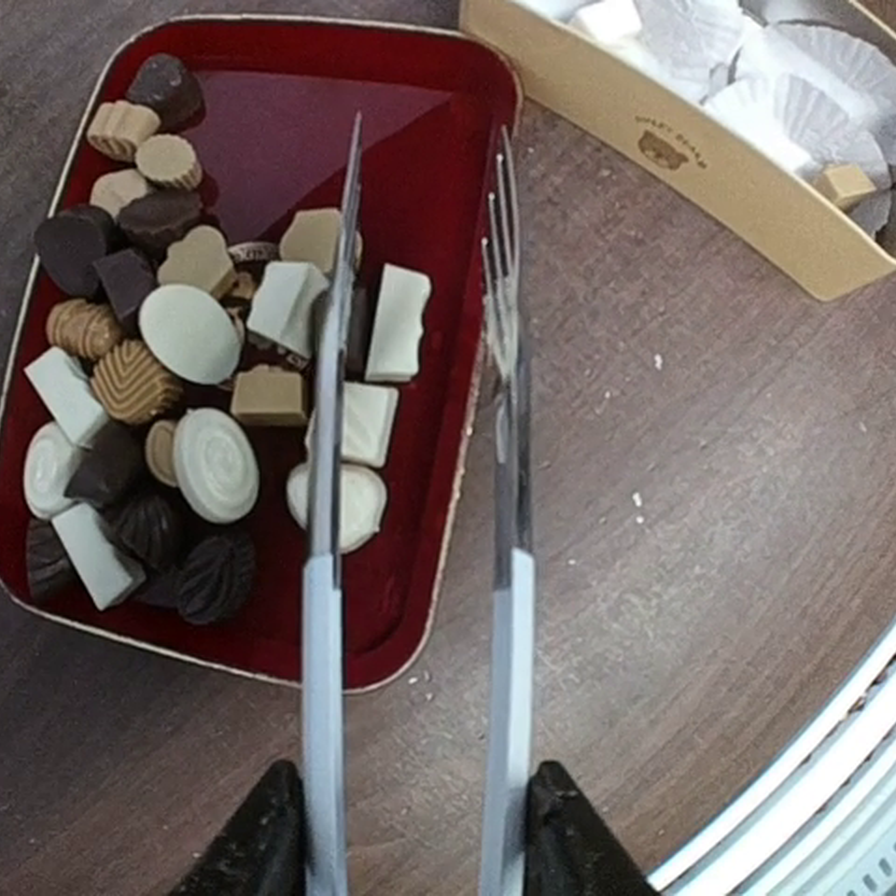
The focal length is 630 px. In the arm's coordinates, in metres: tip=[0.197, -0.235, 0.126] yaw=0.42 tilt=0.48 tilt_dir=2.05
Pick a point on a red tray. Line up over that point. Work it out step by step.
Red tray: pixel (435, 94)
Spot straight below the gripper: (423, 651)
Gap right in the image ≈ 0.004 m
Gap up in the image ≈ 0.204 m
Image right, in the arm's axes = (cos(yaw), sin(yaw)) = (cos(0.42), sin(0.42)) = (0.913, 0.408)
Image up, in the arm's axes = (-sin(yaw), cos(yaw)) = (-0.408, 0.913)
Move = gap right × image right + gap up × image up = 0.004 × (0.913, 0.408) + 0.204 × (-0.408, 0.913) = (-0.080, 0.188) m
Target = tip + move = (0.197, -0.235) + (-0.080, 0.188) = (0.117, -0.047) m
Length of the move = √((-0.080)² + 0.188²) = 0.204 m
Lined up before moving (within 0.02 m)? 0.204 ≥ 0.02, so no
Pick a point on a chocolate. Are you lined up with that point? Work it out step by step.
Chocolate: pixel (165, 84)
Spot straight below the gripper: (423, 651)
Gap right in the image ≈ -0.101 m
Gap up in the image ≈ 0.206 m
Image right, in the arm's axes = (cos(yaw), sin(yaw)) = (cos(0.42), sin(0.42)) = (0.913, 0.408)
Image up, in the arm's axes = (-sin(yaw), cos(yaw)) = (-0.408, 0.913)
Move = gap right × image right + gap up × image up = -0.101 × (0.913, 0.408) + 0.206 × (-0.408, 0.913) = (-0.176, 0.147) m
Target = tip + move = (0.197, -0.235) + (-0.176, 0.147) = (0.021, -0.088) m
Length of the move = √((-0.176)² + 0.147²) = 0.229 m
Lined up (within 0.02 m)? 0.229 ≥ 0.02, so no
